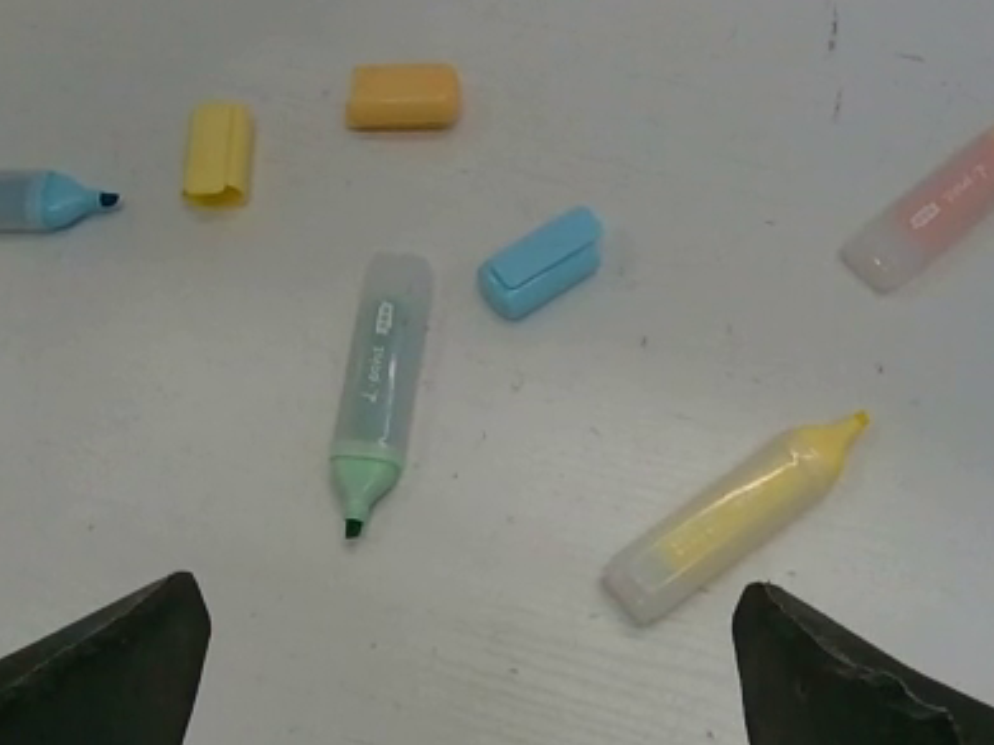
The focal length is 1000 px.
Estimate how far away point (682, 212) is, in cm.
36.8
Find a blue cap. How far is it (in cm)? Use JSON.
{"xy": [540, 265], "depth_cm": 34.3}
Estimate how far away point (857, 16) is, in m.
0.397
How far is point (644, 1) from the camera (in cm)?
40.3
